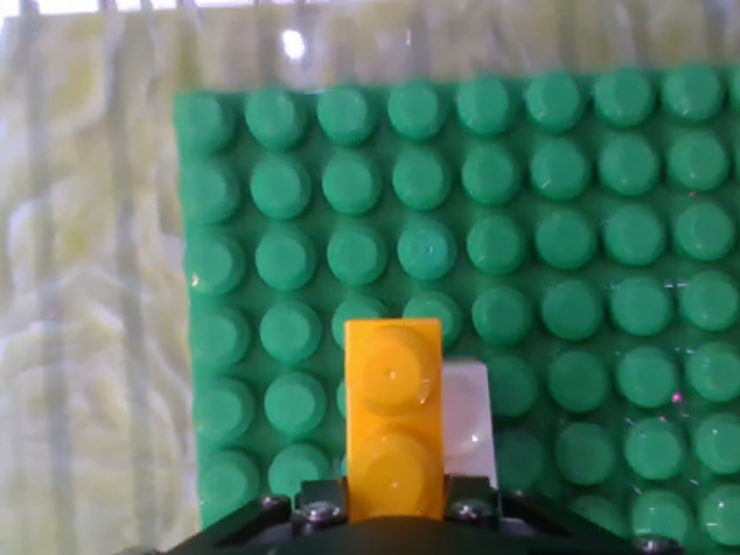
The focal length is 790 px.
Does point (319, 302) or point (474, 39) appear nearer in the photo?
point (319, 302)

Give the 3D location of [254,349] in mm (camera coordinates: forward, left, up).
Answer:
(354, 51, -32)

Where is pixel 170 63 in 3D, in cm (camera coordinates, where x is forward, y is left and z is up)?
(41.4, 10.3, 11.0)

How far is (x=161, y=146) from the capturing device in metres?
0.412

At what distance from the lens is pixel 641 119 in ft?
1.153

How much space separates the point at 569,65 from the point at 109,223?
9.98 inches

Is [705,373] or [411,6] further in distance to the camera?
[411,6]

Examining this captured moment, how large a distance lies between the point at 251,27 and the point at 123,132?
0.085m

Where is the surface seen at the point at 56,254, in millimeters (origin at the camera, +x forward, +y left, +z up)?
(410, 158, 12)

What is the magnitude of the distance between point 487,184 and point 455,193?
0.050 feet

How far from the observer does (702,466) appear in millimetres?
351

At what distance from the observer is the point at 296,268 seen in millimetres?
348

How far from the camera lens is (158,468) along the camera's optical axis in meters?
0.406

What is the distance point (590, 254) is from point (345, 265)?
109 millimetres

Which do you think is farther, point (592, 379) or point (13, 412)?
point (13, 412)

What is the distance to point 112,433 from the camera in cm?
40.6

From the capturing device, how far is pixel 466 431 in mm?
255

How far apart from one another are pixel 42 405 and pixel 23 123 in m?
0.143

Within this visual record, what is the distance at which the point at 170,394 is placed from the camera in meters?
0.407

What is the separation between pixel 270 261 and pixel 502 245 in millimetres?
103

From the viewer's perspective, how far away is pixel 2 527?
40.4 cm
